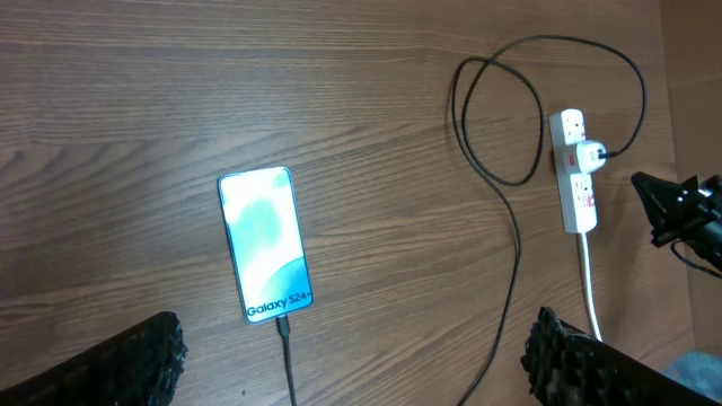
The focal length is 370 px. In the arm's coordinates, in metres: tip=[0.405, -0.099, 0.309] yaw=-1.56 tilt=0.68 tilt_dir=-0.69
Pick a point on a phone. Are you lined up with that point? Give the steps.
Phone: pixel (256, 191)
Spot straight below the gripper: (218, 248)
Error right in the picture ~ 0.036 m
Error up in the picture ~ 0.061 m
Picture right, in the arm's axes = (cos(yaw), sin(yaw)) = (cos(-1.56), sin(-1.56)) = (0.011, -1.000)
Picture up, in the arm's axes = (-sin(yaw), cos(yaw)) = (1.000, 0.011)
Move = error right * picture right + error up * picture up = 0.036 * (0.011, -1.000) + 0.061 * (1.000, 0.011) = (0.061, -0.035) m
Target = tip + move = (0.405, -0.099) + (0.061, -0.035) = (0.466, -0.134) m
Distance to move = sqrt(0.061**2 + (-0.035)**2) = 0.070 m
Lined up (within 0.02 m)? 0.070 >= 0.02, so no
